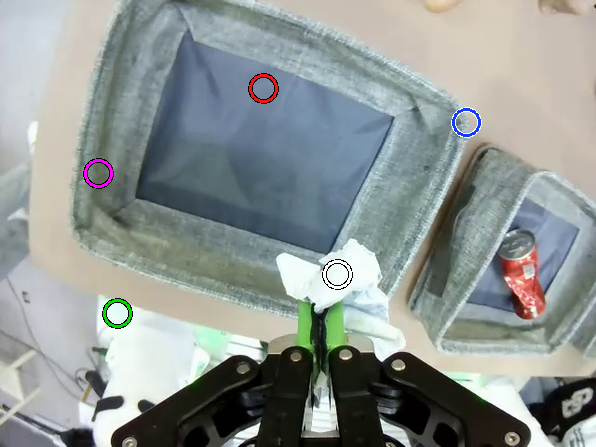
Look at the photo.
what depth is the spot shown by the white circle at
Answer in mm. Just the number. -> 132
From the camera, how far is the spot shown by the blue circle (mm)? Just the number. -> 237
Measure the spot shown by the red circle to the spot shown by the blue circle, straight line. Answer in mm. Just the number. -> 175
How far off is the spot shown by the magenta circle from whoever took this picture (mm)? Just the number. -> 267
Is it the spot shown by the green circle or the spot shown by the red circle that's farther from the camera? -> spot shown by the green circle
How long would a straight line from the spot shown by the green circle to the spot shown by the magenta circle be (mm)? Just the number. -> 336
